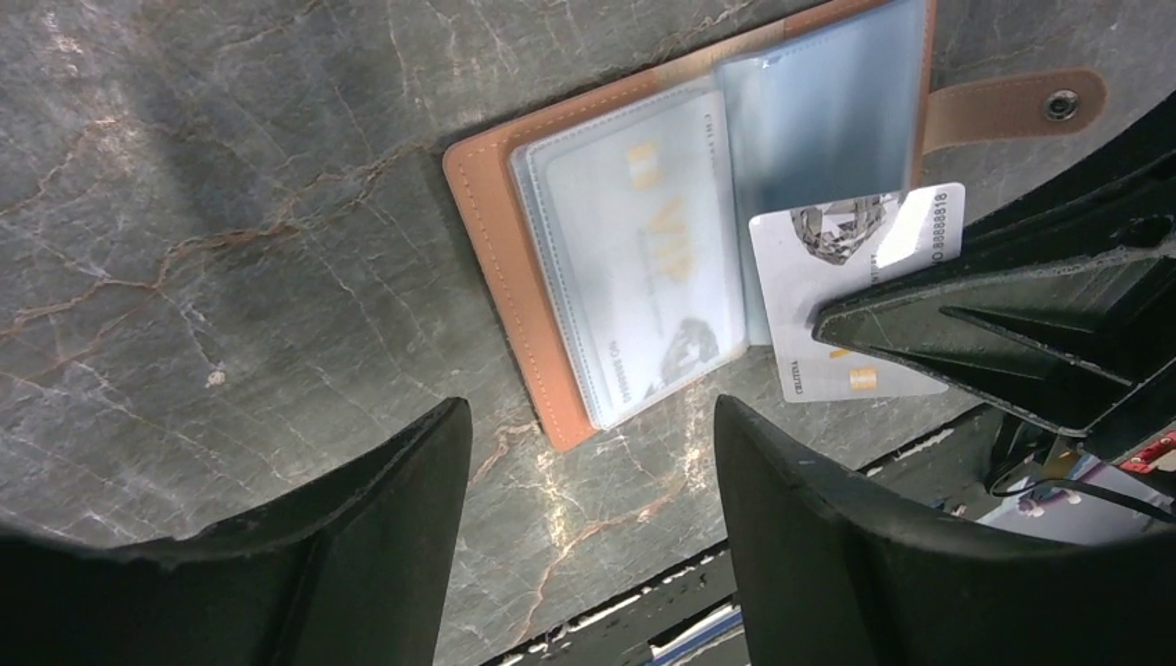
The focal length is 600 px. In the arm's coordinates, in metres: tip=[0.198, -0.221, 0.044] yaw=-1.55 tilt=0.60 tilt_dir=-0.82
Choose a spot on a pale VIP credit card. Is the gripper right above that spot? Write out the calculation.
Pale VIP credit card: at (630, 174)
Spot straight below the gripper: (544, 356)
Offset right in the image ≈ 0.026 m
Offset up in the image ≈ 0.049 m
Image right, in the arm's axes = (cos(yaw), sin(yaw)) = (cos(-1.55), sin(-1.55)) = (0.021, -1.000)
Image up, in the arm's axes = (-sin(yaw), cos(yaw)) = (1.000, 0.021)
Move = offset right × image right + offset up × image up = 0.026 × (0.021, -1.000) + 0.049 × (1.000, 0.021) = (0.050, -0.025) m
Target = tip + move = (0.198, -0.221) + (0.050, -0.025) = (0.248, -0.246) m
Length of the move = √(0.050² + (-0.025)²) = 0.056 m
Lined up (within 0.02 m)? 0.056 ≥ 0.02, so no
